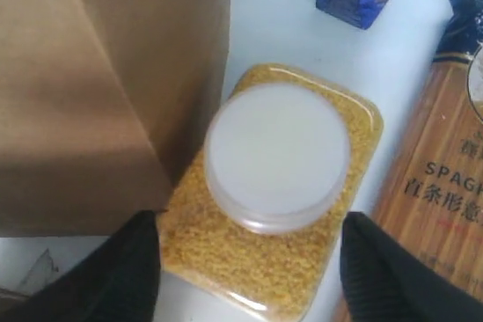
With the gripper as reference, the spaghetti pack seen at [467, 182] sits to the right.
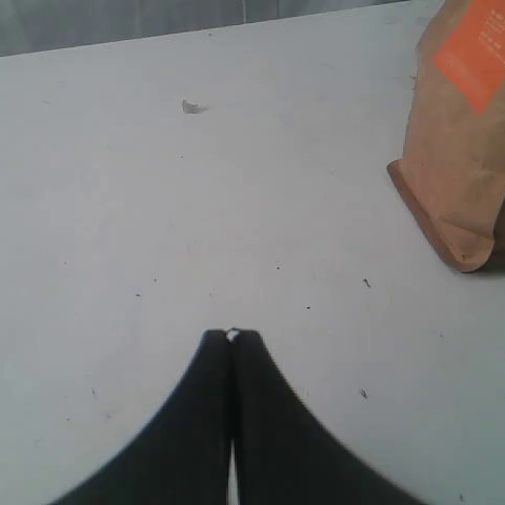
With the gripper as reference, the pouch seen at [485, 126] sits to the right.
